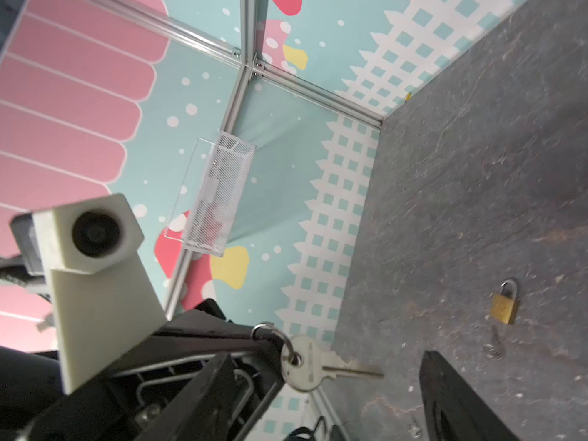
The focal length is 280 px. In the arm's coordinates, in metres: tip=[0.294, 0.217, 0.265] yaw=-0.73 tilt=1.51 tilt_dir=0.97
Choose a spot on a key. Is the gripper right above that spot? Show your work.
Key: pixel (310, 365)
Spot straight below the gripper: right of the image
Gap right in the image ~ -0.005 m
Gap up in the image ~ 0.005 m
Image right, in the arm's axes = (cos(yaw), sin(yaw)) = (cos(-0.73), sin(-0.73)) = (0.745, -0.667)
Image up, in the arm's axes = (-sin(yaw), cos(yaw)) = (0.667, 0.745)
Move = gap right * image right + gap up * image up = -0.005 * (0.745, -0.667) + 0.005 * (0.667, 0.745) = (0.000, 0.007) m
Goal = tip + move = (0.294, 0.217) + (0.000, 0.007) = (0.294, 0.224) m
Length of the move = sqrt(0.000**2 + 0.007**2) = 0.007 m
Lined up (within 0.02 m)? 0.007 < 0.02, so yes
